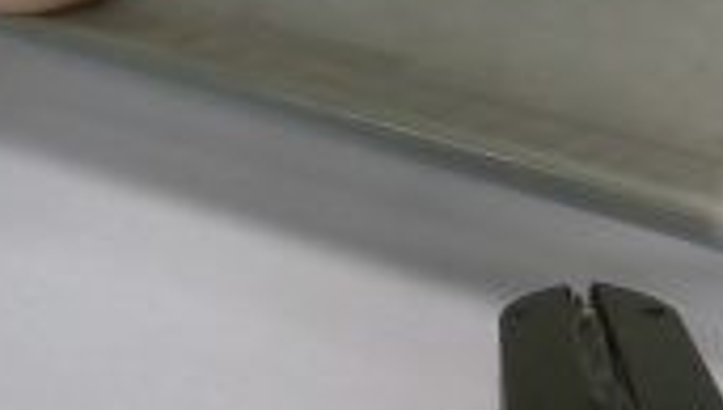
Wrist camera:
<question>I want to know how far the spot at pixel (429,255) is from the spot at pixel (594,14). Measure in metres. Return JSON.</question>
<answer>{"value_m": 0.104}</answer>
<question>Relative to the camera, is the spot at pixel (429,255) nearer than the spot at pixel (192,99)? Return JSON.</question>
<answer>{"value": true}</answer>
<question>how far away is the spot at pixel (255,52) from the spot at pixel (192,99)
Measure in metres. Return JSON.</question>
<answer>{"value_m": 0.026}</answer>
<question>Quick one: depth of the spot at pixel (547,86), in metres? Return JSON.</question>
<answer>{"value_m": 0.294}</answer>
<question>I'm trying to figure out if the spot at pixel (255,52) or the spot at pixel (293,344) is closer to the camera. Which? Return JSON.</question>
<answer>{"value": "spot at pixel (293,344)"}</answer>
